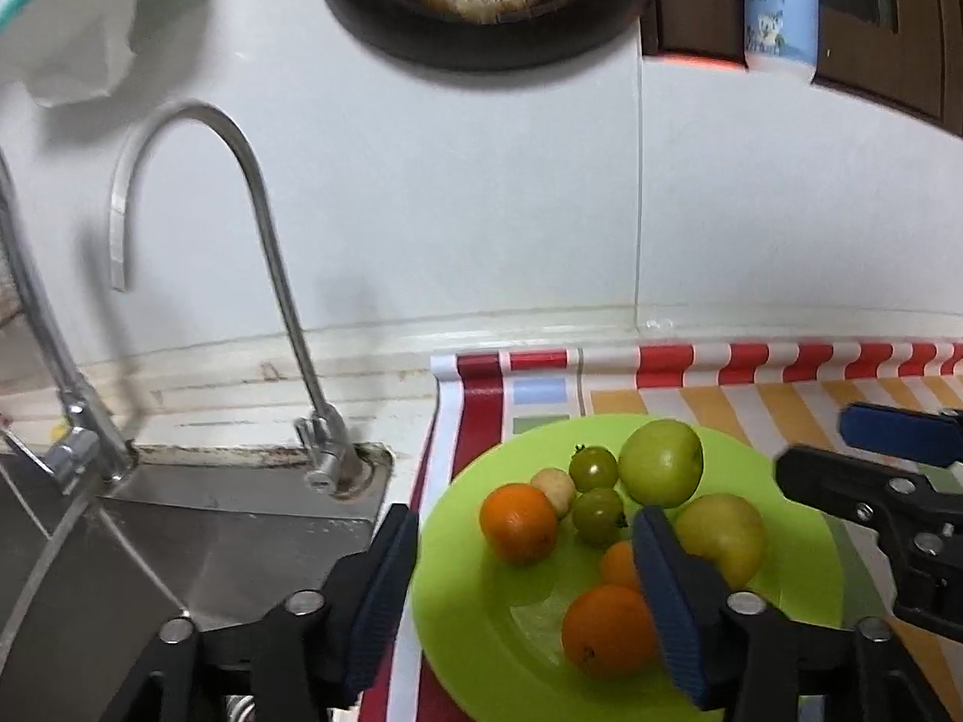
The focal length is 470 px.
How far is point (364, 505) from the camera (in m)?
0.298
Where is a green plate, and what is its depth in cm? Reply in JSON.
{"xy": [501, 707], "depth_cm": 15.7}
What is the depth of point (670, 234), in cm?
31.3
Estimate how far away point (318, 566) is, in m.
0.260
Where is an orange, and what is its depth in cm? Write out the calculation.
Position in the image: (520, 523)
Edge pixels: (500, 487), (537, 561)
Size in pixels = √((537 - 500)² + (561 - 487)²) = 83 px
Real size ≈ 4.1 cm
Depth = focal length × real size / size in pixels = 470 × 4.1 / 83 = 23.2 cm
